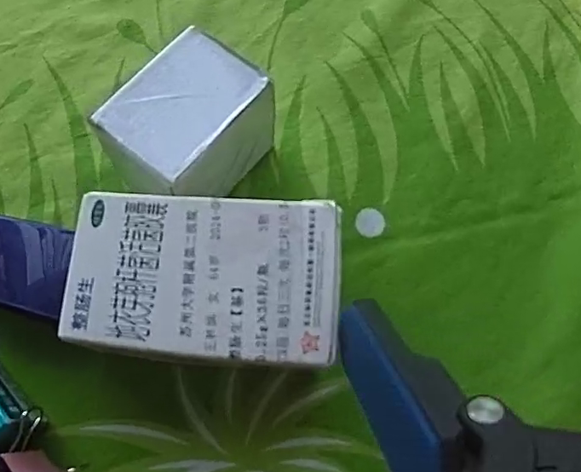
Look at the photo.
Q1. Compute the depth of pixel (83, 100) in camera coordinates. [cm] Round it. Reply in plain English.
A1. The estimated depth of pixel (83, 100) from the camera is 19 centimeters.

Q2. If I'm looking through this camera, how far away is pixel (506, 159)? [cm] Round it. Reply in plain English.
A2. From where the picture was taken, pixel (506, 159) is about 18 centimeters away.

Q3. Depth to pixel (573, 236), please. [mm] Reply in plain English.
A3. The range from the camera to pixel (573, 236) is 168 millimeters.

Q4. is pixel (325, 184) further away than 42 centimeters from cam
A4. Nope

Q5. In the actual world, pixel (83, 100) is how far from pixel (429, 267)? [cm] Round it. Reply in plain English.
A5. The estimated distance from pixel (429, 267) to pixel (83, 100) is 14 centimeters.

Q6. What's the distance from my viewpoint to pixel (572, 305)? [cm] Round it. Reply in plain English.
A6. From the viewpoint of this photo, pixel (572, 305) is 16 centimeters away.

